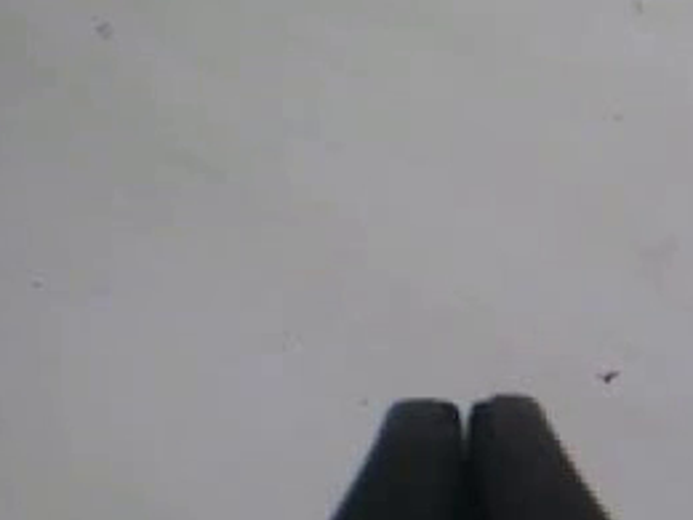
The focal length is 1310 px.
Range to the spot at [387, 342] (inches)? Answer in JSON.
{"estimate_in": 11.8}

Checking: how far is the spot at [462, 444] from my camera right now (inches)? Answer in JSON.
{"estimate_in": 4.2}

Depth reading at the spot at [62, 420] (inches)? Answer in JSON.
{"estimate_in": 12.9}

I want the one farther from the camera, the spot at [641, 308] or the spot at [33, 100]. Answer in JSON.
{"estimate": "spot at [33, 100]"}

Depth estimate for the spot at [97, 510], please. (in inches) Answer in JSON.
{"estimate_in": 12.6}

depth of the spot at [691, 81]
(in inches) Answer in JSON.
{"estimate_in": 11.0}

Give the 3D distance separating the spot at [691, 81] and the spot at [387, 342]. (in inches) Answer in JSON.
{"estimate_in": 3.5}

